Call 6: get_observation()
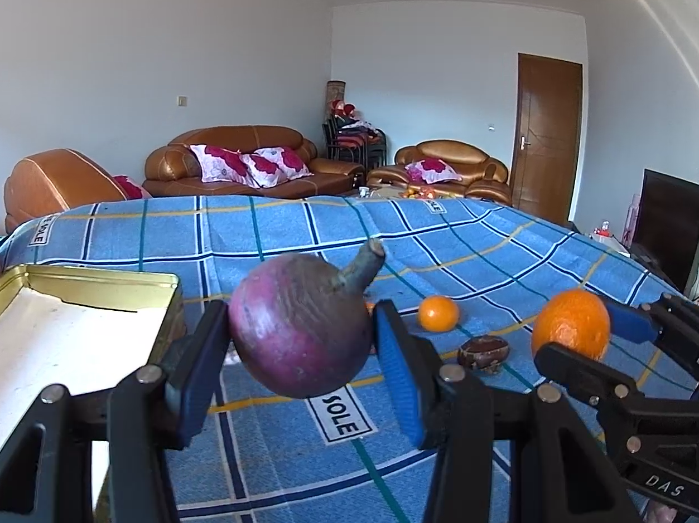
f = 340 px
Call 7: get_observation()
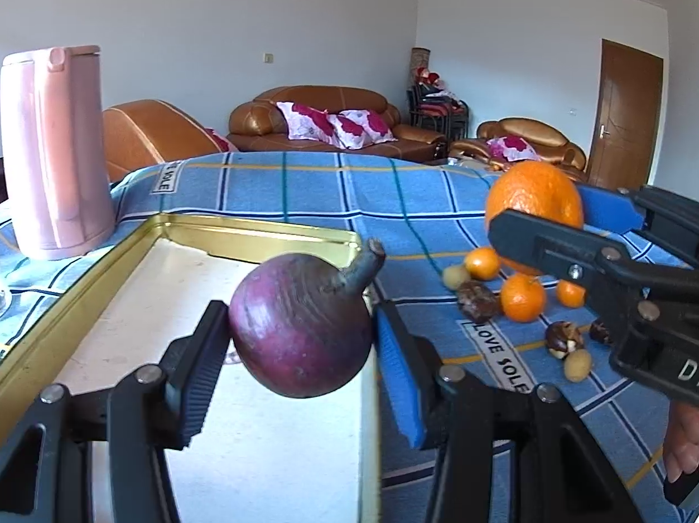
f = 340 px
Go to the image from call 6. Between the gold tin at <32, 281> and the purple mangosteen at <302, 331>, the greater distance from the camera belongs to the gold tin.
